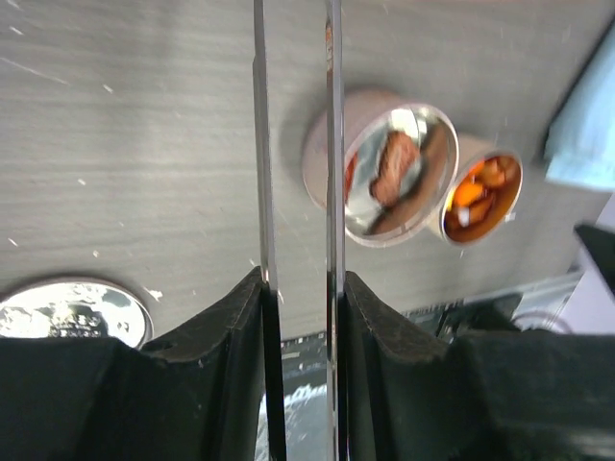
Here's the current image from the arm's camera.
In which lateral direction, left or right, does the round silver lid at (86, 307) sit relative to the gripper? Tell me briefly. Left, that's it.
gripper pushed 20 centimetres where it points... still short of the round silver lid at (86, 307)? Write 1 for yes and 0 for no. 0
